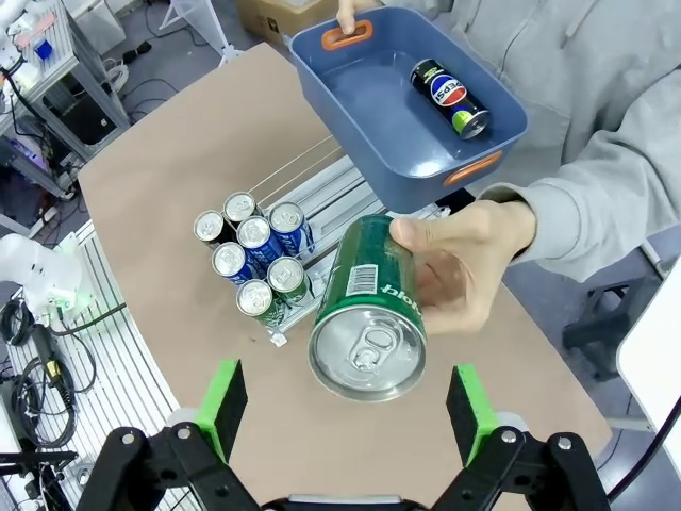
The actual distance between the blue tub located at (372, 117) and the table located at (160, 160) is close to fifty-three centimetres.
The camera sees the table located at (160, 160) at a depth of seventy-eight centimetres.
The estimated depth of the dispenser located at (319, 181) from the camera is seventy-two centimetres.
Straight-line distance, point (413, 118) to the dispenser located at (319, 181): twenty-seven centimetres.
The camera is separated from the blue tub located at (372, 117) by forty-nine centimetres.
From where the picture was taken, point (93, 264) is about eighty-six centimetres away.
